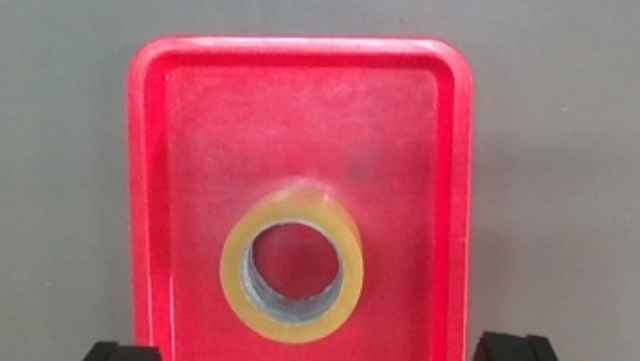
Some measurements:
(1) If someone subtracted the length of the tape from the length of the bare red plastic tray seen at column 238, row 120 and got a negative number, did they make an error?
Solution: Yes.
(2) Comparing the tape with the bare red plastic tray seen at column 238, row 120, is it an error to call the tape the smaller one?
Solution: No.
